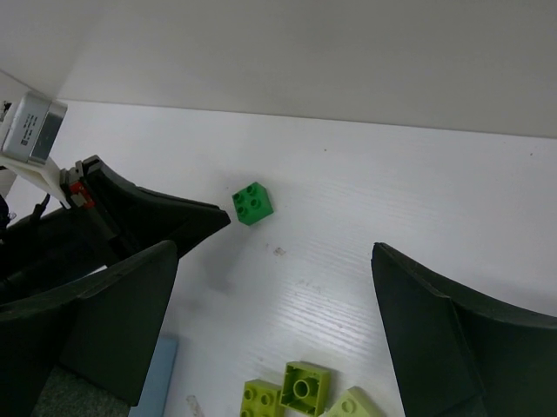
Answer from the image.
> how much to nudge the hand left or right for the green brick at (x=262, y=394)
13 mm to the left
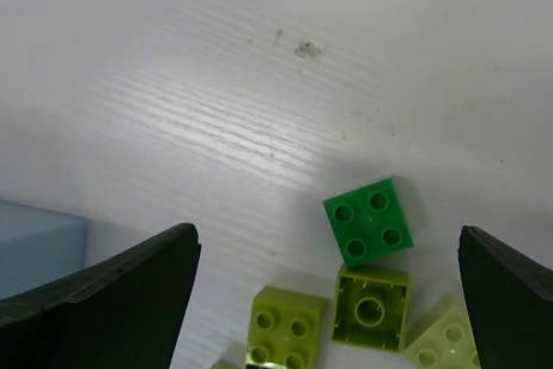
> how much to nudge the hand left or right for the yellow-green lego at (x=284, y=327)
21 mm to the left
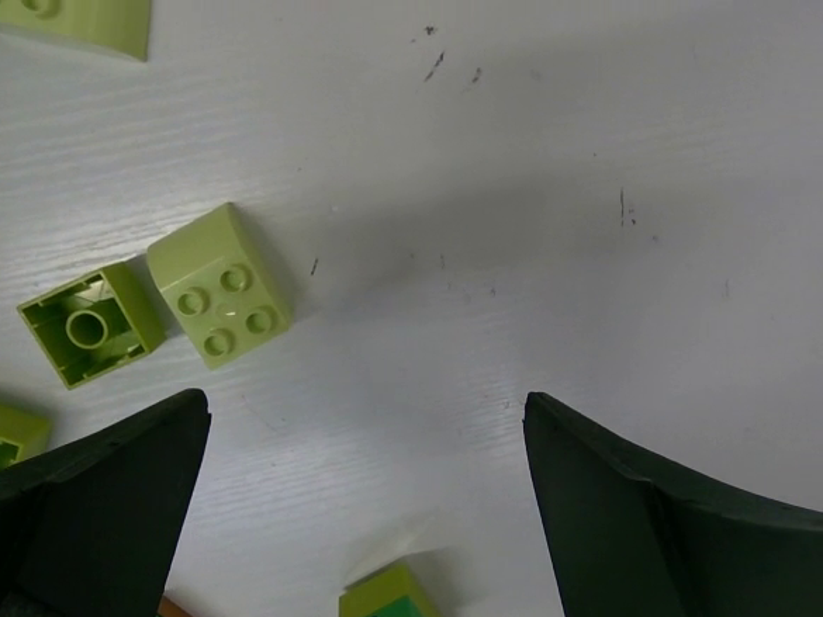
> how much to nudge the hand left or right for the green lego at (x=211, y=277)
51 mm to the left
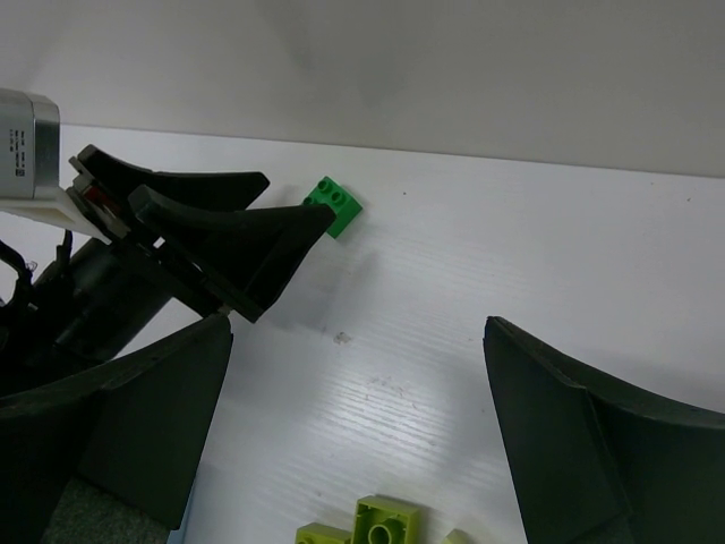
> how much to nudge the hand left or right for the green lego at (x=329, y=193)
27 mm to the left
